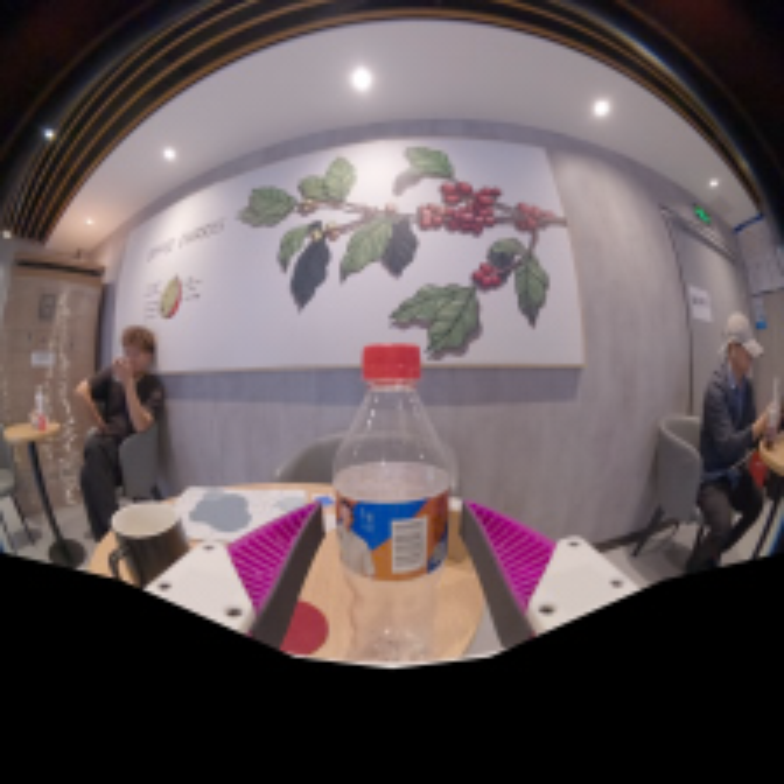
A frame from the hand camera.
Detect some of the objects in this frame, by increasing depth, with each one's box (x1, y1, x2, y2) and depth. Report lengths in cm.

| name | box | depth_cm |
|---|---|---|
| red round coaster | [280, 602, 329, 654] | 20.4 |
| small round wooden table | [91, 483, 486, 662] | 27.6 |
| white paper sheet | [175, 486, 308, 542] | 43.0 |
| gray chair | [273, 434, 458, 494] | 113.2 |
| coffee plant wall picture | [116, 136, 584, 371] | 122.5 |

